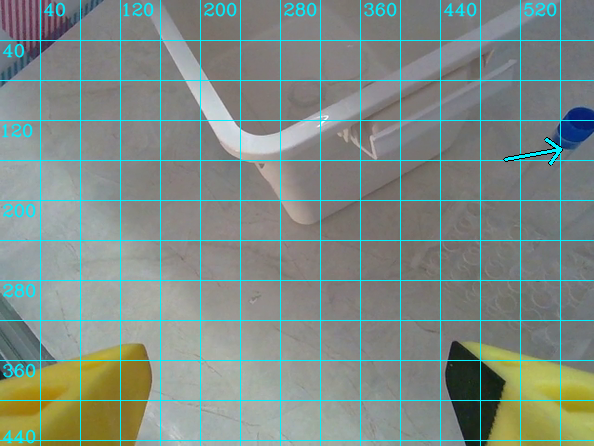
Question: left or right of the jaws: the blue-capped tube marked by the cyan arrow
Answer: right

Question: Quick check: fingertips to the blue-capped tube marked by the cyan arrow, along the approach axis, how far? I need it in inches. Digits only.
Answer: 5.2

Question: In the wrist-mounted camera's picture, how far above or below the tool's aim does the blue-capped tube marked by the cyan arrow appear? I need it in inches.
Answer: up by 0.8

